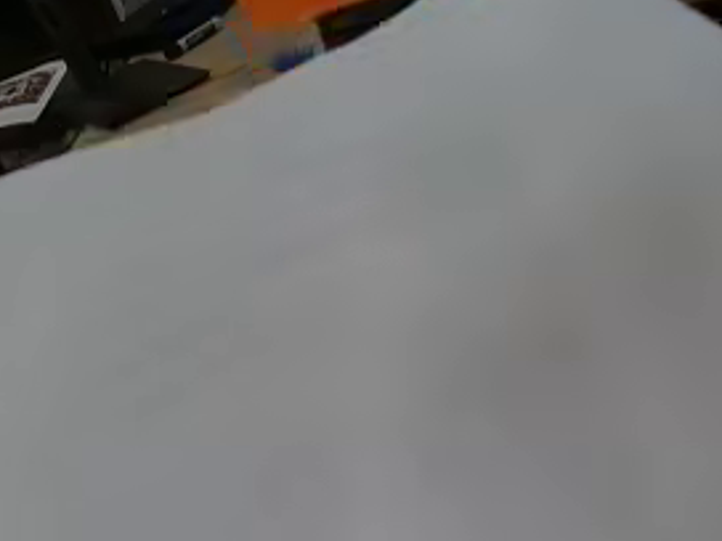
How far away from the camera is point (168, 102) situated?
107.4 cm

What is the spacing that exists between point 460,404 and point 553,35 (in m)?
0.126

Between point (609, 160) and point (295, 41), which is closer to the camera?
point (609, 160)

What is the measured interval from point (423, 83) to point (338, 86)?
0.102ft

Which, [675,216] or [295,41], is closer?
[675,216]

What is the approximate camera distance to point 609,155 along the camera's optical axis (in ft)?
0.585

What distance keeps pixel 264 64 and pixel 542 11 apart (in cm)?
87.6

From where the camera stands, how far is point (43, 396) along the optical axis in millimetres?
173

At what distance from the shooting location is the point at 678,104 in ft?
0.597

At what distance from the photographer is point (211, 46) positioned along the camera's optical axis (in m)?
1.192

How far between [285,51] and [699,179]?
0.974 meters

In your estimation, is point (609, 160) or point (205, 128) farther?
point (205, 128)

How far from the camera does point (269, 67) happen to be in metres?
1.055

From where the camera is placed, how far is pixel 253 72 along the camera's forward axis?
41.71 inches

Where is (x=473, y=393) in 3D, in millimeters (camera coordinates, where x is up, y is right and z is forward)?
(-21, 20, 141)

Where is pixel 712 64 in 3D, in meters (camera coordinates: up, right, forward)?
(0.048, 0.081, 0.188)

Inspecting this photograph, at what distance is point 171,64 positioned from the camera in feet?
3.781

